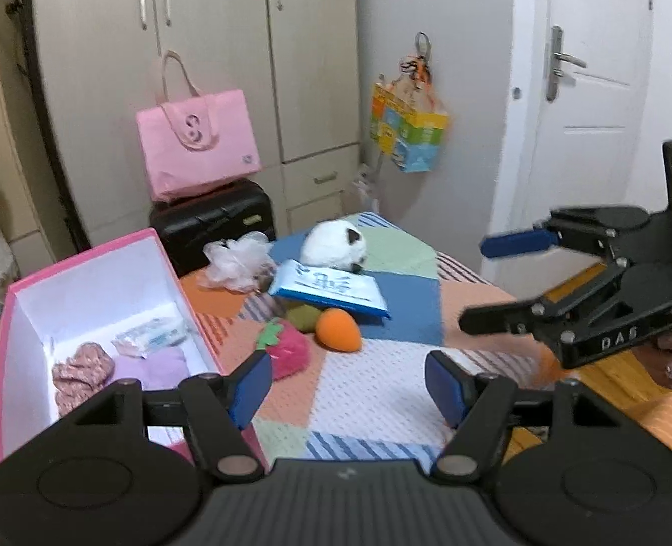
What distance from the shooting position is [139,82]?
84.3 cm

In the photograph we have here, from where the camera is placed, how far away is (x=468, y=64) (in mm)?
845

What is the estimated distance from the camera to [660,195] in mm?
1169

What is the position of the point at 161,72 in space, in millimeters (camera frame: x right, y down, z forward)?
(-498, -565, 868)

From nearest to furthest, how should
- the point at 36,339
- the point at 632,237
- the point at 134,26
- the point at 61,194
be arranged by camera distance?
the point at 632,237 → the point at 36,339 → the point at 134,26 → the point at 61,194

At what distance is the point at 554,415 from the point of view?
0.236 feet

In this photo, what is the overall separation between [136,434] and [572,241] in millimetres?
256

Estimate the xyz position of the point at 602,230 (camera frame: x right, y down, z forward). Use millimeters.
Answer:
(170, -27, 194)

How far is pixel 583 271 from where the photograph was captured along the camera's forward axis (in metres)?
1.48

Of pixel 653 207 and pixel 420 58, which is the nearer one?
pixel 420 58

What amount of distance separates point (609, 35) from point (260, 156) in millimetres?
1294

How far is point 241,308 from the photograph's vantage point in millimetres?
453

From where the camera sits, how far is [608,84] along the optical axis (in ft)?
3.01

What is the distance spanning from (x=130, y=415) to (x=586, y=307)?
18.6cm

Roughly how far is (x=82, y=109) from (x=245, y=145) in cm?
49.8

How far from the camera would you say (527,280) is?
49.57 inches

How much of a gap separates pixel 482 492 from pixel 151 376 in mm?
345

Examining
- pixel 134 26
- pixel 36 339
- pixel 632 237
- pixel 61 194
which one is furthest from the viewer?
pixel 61 194

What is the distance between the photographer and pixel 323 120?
127.2 cm

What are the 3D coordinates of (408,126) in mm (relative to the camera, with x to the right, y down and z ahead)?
(205, -416, 996)

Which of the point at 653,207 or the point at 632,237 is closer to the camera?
the point at 632,237

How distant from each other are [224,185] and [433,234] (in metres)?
0.71

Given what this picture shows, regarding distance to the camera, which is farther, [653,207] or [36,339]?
[653,207]
